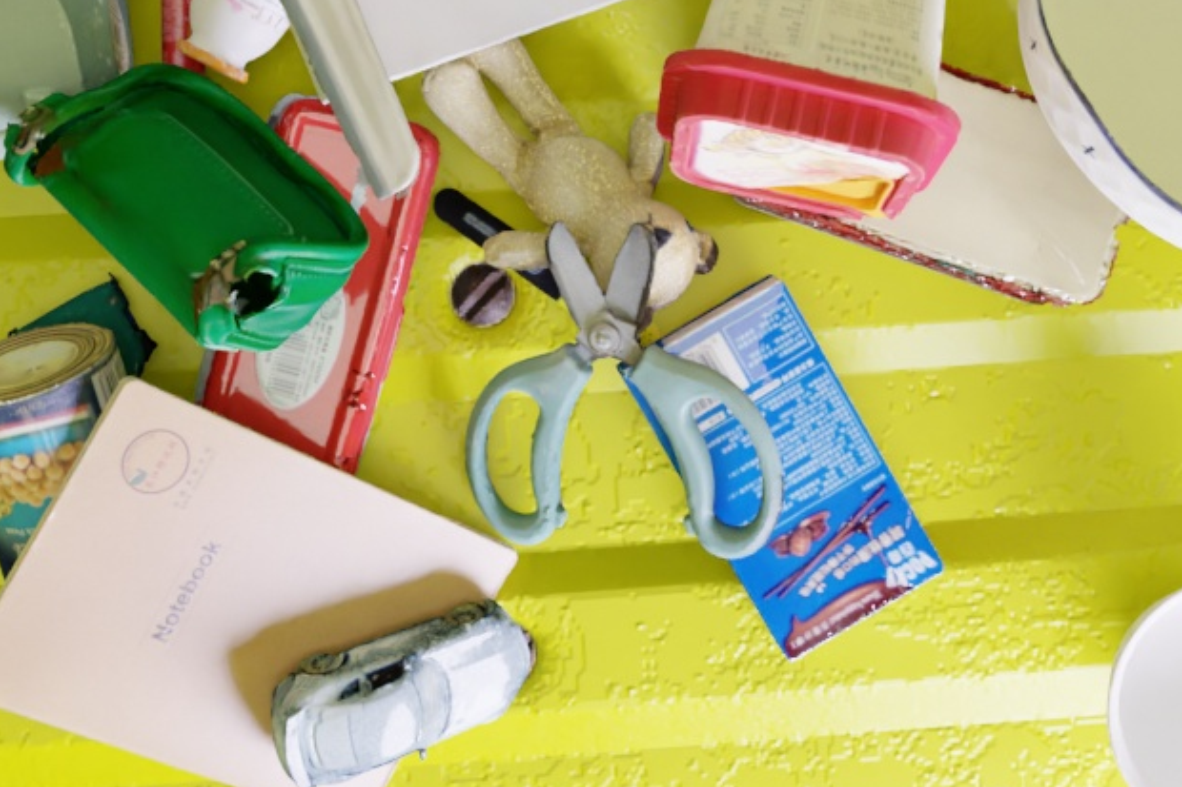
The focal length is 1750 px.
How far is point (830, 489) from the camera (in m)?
0.784
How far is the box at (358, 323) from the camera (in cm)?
79.3
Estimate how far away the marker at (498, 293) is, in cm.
80.6
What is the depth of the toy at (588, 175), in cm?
78.4
